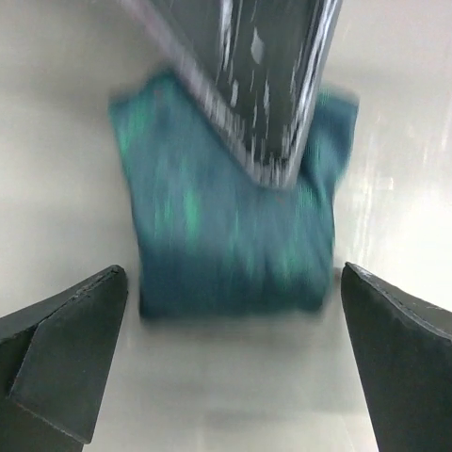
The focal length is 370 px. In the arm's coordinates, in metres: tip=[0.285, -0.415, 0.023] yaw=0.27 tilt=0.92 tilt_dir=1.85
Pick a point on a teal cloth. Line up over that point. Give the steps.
Teal cloth: pixel (232, 247)
Spot straight below the gripper: (232, 273)
Offset right in the image ~ 0.001 m
Offset up in the image ~ 0.012 m
Image right, in the arm's axes = (cos(yaw), sin(yaw)) = (cos(0.27), sin(0.27)) = (0.964, 0.267)
Image up, in the arm's axes = (-sin(yaw), cos(yaw)) = (-0.267, 0.964)
Move = offset right * image right + offset up * image up = 0.001 * (0.964, 0.267) + 0.012 * (-0.267, 0.964) = (-0.002, 0.012) m
Target = tip + move = (0.285, -0.415) + (-0.002, 0.012) = (0.283, -0.403) m
Distance to move = sqrt((-0.002)**2 + 0.012**2) = 0.012 m
Lined up to begin with (within 0.02 m)? 0.012 < 0.02, so yes
